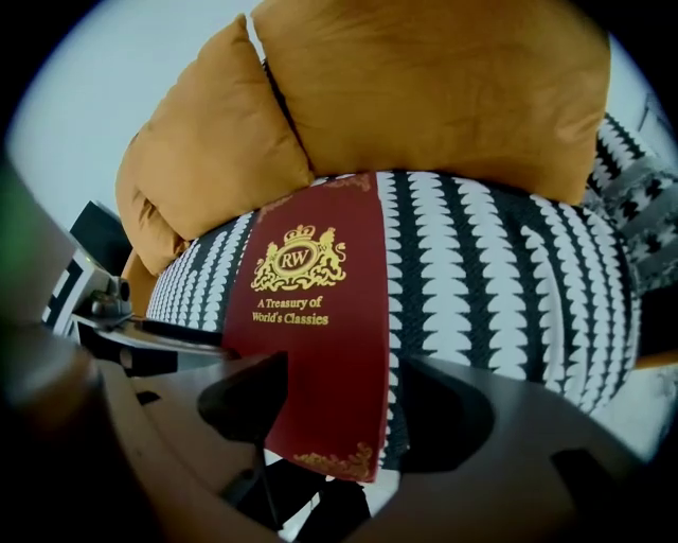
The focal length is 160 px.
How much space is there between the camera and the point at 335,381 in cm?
9.3

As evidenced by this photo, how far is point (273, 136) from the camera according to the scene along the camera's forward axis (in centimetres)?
19.5

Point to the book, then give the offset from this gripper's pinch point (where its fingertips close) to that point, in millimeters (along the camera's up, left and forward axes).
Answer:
[319,340], offset (7, 8, 0)

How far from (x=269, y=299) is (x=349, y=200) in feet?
0.384

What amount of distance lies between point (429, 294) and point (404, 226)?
82mm

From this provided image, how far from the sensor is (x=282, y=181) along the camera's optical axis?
0.262 meters

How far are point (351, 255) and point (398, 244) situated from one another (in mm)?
70

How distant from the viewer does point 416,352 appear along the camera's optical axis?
0.386 ft

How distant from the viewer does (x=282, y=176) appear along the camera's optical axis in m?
0.253

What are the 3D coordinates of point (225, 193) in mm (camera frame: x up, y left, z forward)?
(165, 235, 266)

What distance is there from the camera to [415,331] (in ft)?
0.410

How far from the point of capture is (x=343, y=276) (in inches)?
4.62

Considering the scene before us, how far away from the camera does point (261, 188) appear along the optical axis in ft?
0.878

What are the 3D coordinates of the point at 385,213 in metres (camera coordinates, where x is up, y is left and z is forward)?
(0.075, -0.056, 0.187)

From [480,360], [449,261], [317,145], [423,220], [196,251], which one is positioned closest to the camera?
[480,360]

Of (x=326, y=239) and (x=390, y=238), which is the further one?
(x=390, y=238)

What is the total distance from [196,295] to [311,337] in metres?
0.317

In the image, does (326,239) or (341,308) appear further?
(326,239)
